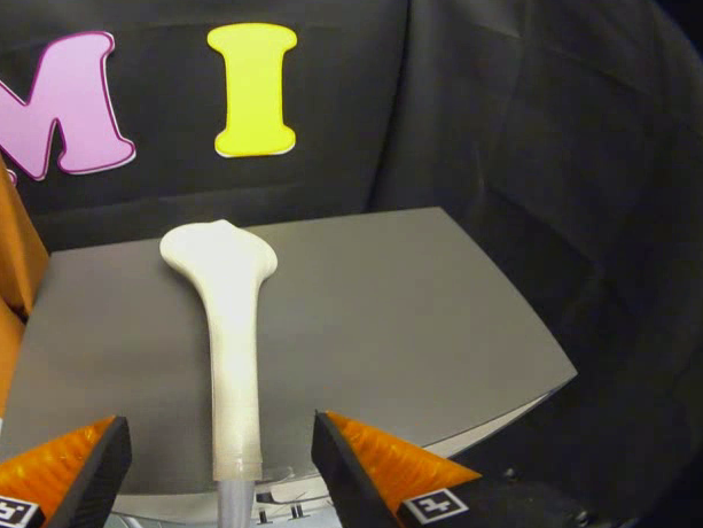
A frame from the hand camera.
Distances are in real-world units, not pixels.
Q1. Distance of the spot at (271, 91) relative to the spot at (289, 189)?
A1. 26.6 cm.

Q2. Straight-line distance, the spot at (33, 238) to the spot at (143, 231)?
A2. 44.7 cm.

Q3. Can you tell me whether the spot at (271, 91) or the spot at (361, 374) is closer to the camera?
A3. The spot at (361, 374).

